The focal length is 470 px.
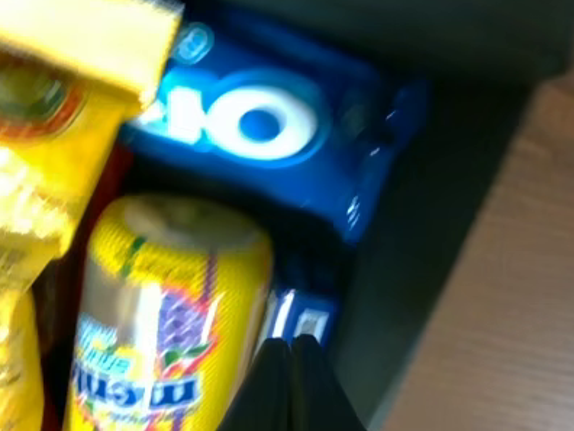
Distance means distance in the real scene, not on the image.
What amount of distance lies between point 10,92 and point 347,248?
4.16 inches

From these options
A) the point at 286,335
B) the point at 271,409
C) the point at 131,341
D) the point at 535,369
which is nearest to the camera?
the point at 271,409

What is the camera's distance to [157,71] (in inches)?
4.70

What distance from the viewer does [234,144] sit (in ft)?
0.436

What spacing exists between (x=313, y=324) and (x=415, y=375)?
0.083 meters

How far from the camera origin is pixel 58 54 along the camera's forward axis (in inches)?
4.55

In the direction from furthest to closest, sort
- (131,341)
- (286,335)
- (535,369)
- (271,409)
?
(535,369) > (286,335) > (131,341) > (271,409)

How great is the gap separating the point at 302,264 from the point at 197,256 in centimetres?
4.1

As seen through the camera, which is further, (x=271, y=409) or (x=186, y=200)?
(x=186, y=200)

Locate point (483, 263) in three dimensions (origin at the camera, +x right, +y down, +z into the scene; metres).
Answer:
(0.080, 0.019, 0.192)

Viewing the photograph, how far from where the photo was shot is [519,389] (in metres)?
0.213

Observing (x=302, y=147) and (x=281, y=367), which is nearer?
(x=281, y=367)

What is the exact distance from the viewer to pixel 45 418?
0.482 ft

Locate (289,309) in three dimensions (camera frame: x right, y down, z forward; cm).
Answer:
(0.1, 2.9, 14.5)

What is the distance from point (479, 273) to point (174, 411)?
129 millimetres

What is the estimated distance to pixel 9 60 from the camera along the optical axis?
112 mm

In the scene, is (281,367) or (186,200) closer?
(281,367)

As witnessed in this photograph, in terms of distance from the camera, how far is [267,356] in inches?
3.31

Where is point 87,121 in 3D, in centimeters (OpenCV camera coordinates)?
(-4.9, -2.3, 11.4)

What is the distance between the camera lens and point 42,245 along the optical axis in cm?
11.6

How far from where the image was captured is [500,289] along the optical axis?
196mm

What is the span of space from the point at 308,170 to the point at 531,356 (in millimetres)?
143

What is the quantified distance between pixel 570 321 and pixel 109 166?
19.5 centimetres
